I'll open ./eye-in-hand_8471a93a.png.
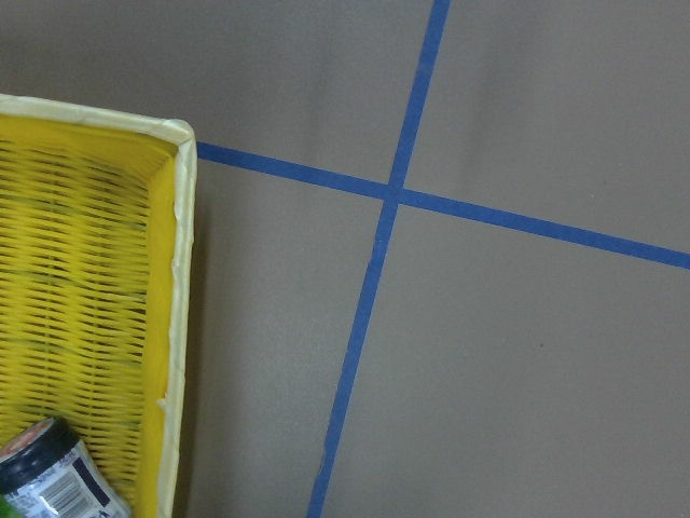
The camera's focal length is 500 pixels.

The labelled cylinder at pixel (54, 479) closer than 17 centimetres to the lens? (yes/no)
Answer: No.
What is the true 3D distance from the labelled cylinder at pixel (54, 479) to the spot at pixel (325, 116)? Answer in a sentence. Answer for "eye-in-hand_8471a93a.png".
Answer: The 3D distance between the labelled cylinder at pixel (54, 479) and the spot at pixel (325, 116) comes to 27.1 centimetres.
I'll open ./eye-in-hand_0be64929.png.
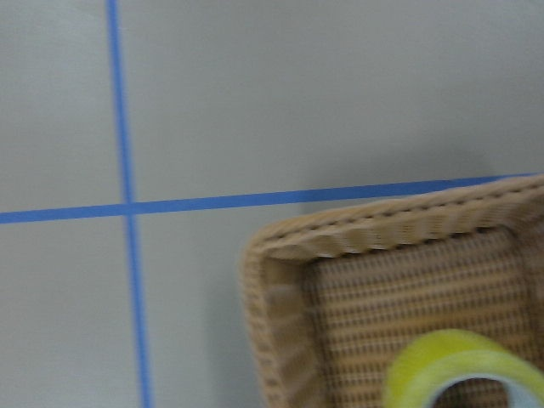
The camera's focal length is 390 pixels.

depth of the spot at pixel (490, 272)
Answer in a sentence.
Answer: Along the camera's viewing axis, the spot at pixel (490, 272) is 30.7 centimetres out.
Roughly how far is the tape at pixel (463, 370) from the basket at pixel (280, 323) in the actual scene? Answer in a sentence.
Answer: As the crow flies, the tape at pixel (463, 370) to the basket at pixel (280, 323) is 12.6 centimetres.
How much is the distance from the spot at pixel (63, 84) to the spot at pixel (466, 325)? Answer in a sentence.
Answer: The spot at pixel (466, 325) lies at a distance from the spot at pixel (63, 84) of about 42.1 centimetres.
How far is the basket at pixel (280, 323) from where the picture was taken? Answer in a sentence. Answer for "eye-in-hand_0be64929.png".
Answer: The z-distance from the camera to the basket at pixel (280, 323) is 29.3 centimetres.
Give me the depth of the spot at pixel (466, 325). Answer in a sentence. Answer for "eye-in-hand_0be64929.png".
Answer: The camera is separated from the spot at pixel (466, 325) by 30.8 centimetres.
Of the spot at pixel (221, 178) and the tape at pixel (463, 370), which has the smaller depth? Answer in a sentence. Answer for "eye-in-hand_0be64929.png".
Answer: Of the spot at pixel (221, 178) and the tape at pixel (463, 370), the lower depth value goes to the tape at pixel (463, 370).
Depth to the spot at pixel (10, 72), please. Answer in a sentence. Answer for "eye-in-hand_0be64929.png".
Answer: The spot at pixel (10, 72) sits 39.2 centimetres from the camera.
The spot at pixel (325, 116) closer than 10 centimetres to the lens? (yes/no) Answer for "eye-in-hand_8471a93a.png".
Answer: No.
